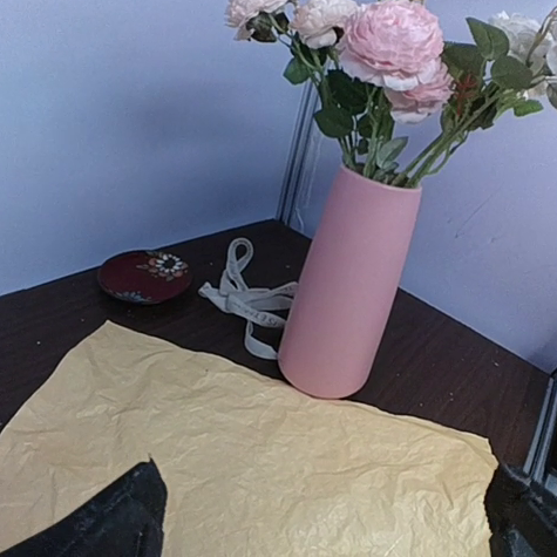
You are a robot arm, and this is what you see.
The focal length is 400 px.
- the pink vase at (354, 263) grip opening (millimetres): 104
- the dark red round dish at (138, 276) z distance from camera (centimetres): 59.9
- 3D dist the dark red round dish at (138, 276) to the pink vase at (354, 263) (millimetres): 392
